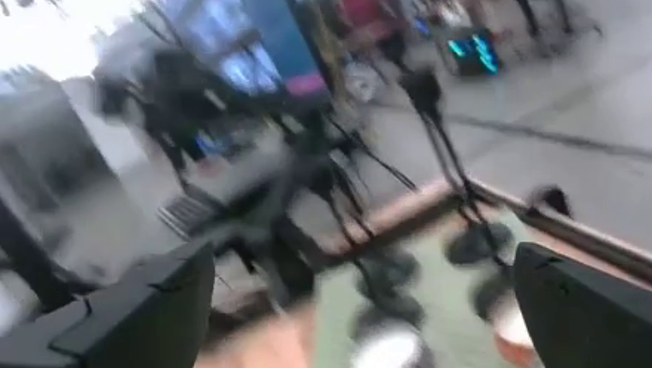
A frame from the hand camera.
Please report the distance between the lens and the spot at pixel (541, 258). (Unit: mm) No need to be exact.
96 mm
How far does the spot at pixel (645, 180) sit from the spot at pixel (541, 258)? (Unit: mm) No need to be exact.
2733 mm
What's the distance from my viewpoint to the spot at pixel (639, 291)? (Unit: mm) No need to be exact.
79 mm
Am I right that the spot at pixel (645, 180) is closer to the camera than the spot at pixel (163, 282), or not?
No
